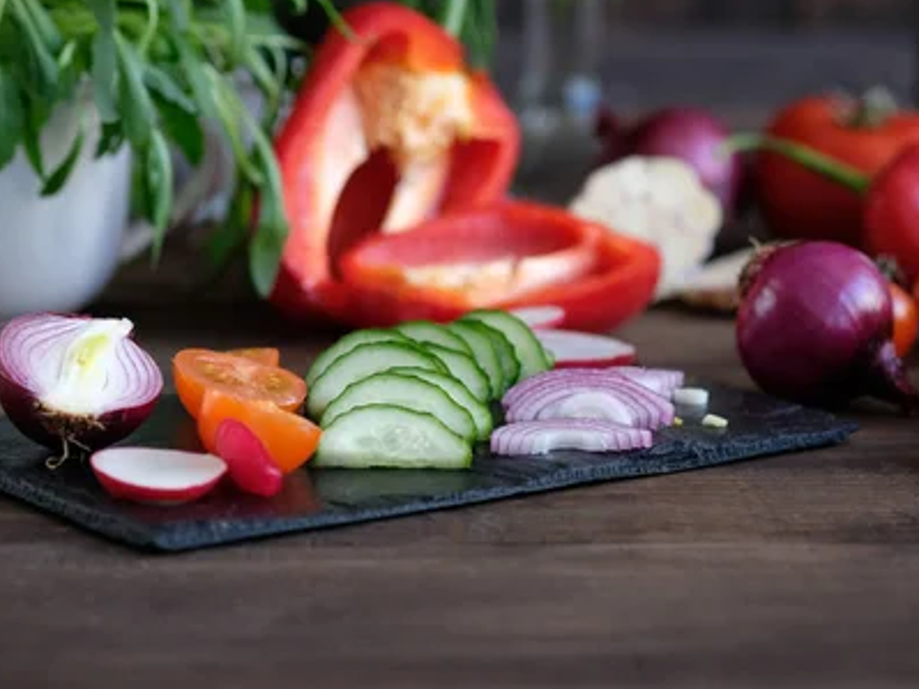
i need the depth for the halved red bell pepper at column 500, row 268
No need to be exact.
~120 cm.
i need the depth for the whole red onion at column 818, row 326
No need to be exact.
~106 cm.
i need the depth for the white ceramic pot
No need to be exact.
~115 cm.
i need the depth for the red tomato at column 841, row 144
No need to be exact.
~140 cm.
